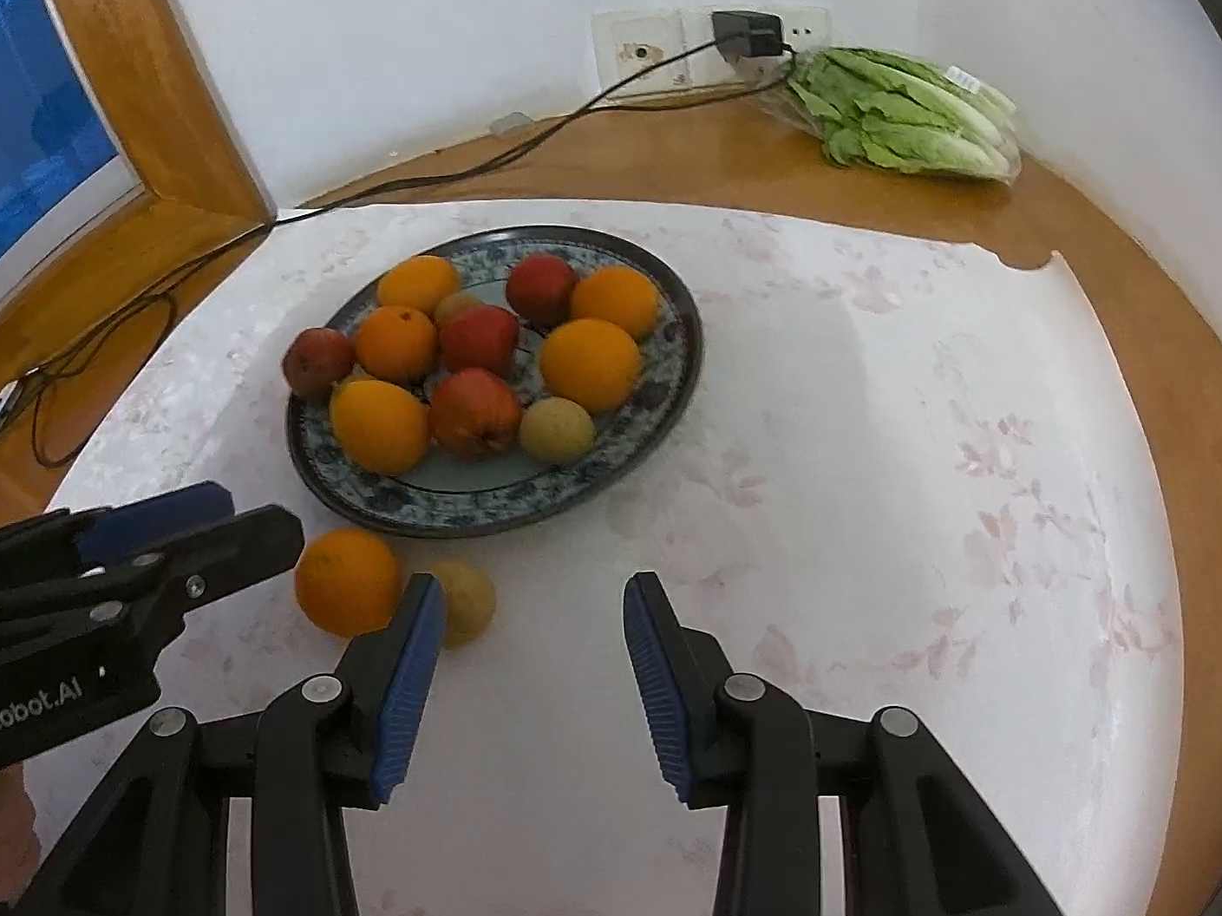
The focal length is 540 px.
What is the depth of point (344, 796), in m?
0.063
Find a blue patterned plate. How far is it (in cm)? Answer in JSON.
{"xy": [447, 495], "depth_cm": 18.7}
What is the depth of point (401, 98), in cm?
38.7
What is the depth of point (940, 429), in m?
0.164
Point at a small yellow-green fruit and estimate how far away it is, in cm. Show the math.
Pixel: (558, 428)
Edge pixels: (521, 422), (594, 439)
Size in pixels = sqrt((594 - 521)**2 + (439 - 422)**2) = 75 px
Physical size ~ 2.5 cm
Distance from the camera = focal length * physical size / size in pixels = 540 * 2.5 / 75 = 18.0 cm
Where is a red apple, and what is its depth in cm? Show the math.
Pixel: (475, 413)
Edge pixels: (476, 368), (476, 460)
Size in pixels = 460 - 368 = 92 px
Physical size ~ 3.2 cm
Distance from the camera = focal length * physical size / size in pixels = 540 * 3.2 / 92 = 18.8 cm
